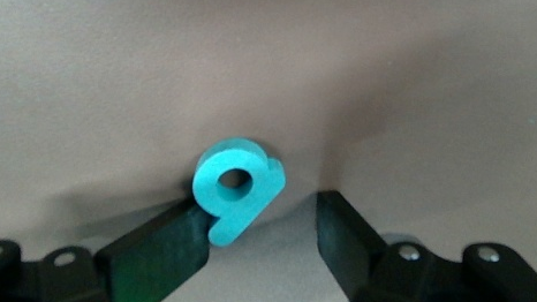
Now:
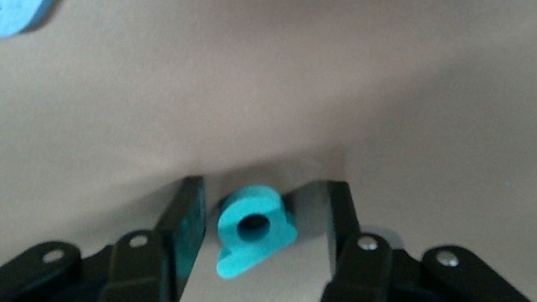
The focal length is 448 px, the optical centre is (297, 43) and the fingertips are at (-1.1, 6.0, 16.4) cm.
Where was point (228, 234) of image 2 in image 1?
[209, 196]
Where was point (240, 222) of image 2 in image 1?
[219, 178]
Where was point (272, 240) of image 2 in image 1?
[259, 193]
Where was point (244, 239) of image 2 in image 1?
[228, 199]
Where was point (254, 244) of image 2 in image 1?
[239, 203]
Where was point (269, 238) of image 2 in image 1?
[254, 192]
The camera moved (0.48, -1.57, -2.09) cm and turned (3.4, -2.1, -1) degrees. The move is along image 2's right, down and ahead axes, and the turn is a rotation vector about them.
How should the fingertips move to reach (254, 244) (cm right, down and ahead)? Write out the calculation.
Same point in image 1: (239, 203)
Lens distortion: too large to triangulate
Depth ≈ 15.5 cm
Right of the camera = (x - centre x) · depth / focal length = (254 - 297) · 15.5 / 448 = -1.5 cm
Down from the camera = (y - centre y) · depth / focal length = (244 - 43) · 15.5 / 448 = 7.0 cm
Offset = (right, down, depth) - fingertips = (-1.5, 7.0, 15.5) - (-1.1, 6.0, 16.4) = (-0.4, 1.0, -0.9) cm
Would closing now pinch that exact spot? yes
